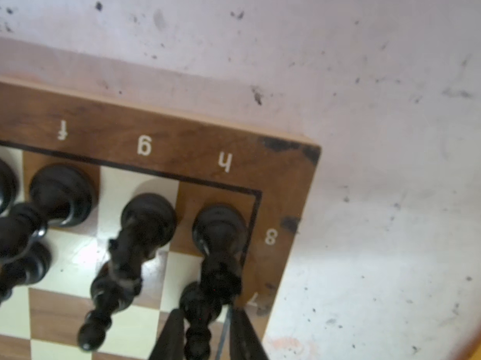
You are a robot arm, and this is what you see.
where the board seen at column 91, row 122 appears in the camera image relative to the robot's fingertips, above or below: above
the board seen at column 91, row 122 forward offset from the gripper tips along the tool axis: 17 millimeters
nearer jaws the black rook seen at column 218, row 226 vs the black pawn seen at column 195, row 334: the black pawn
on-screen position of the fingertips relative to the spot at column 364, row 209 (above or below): below
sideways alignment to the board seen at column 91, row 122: left by 34 millimeters
